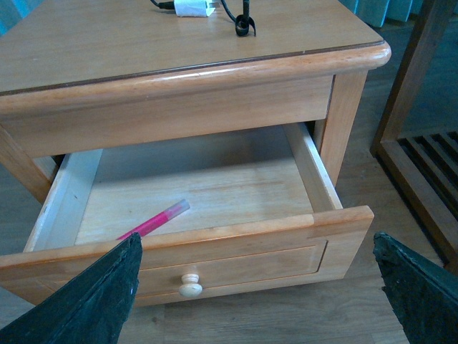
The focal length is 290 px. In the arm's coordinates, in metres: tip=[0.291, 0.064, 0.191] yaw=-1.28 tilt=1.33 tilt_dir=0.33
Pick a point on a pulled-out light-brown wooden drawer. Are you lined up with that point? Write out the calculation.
Pulled-out light-brown wooden drawer: pixel (286, 252)
Spot straight below the gripper: (258, 292)
Offset right in the picture ~ 0.028 m
Offset up in the picture ~ 0.100 m
Picture right, in the arm's axes = (cos(yaw), sin(yaw)) = (cos(-1.28), sin(-1.28)) = (0.287, -0.958)
Picture up, in the arm's axes = (-sin(yaw), cos(yaw)) = (0.958, 0.287)
Move = offset right * picture right + offset up * picture up = 0.028 * (0.287, -0.958) + 0.100 * (0.958, 0.287) = (0.104, 0.002) m
Goal = tip + move = (0.291, 0.064) + (0.104, 0.002) = (0.395, 0.066) m
Length of the move = sqrt(0.104**2 + 0.002**2) = 0.104 m
Lined up (within 0.02 m)? 0.104 >= 0.02, so no
